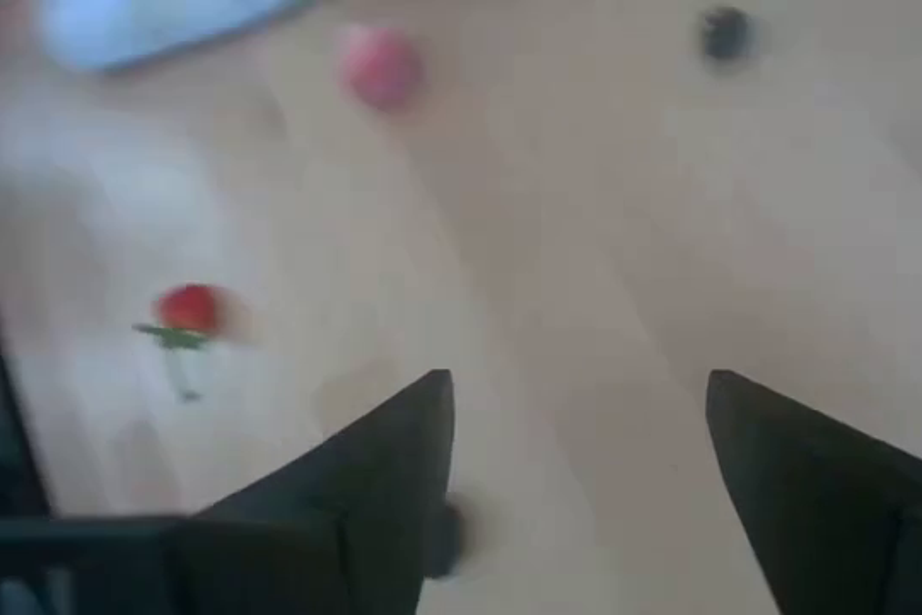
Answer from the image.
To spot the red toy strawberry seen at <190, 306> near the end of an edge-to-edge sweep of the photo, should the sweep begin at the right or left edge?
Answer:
Right.
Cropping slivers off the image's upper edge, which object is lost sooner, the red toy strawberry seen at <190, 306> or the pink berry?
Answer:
The pink berry.
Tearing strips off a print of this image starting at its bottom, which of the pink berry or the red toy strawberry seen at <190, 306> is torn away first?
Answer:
The red toy strawberry.
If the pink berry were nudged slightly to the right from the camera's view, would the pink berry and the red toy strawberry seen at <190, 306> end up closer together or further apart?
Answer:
Further apart.
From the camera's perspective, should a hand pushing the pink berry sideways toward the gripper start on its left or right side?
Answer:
Left.
